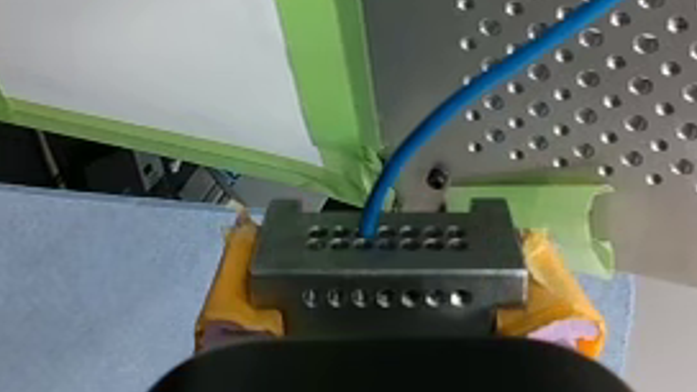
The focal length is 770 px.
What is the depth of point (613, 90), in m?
0.31
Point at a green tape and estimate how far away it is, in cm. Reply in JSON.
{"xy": [547, 208], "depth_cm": 35.7}
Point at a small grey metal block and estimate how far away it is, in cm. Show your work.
Position in the image: (418, 283)
Edges: (252, 269), (526, 269)
Apparent span = 526 − 252 = 274 px
True span ≈ 4.1 cm
Depth = focal length × true span ÷ apparent span = 770 × 4.1 ÷ 274 = 11.5 cm
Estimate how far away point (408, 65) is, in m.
0.35
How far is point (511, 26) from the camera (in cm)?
31.1
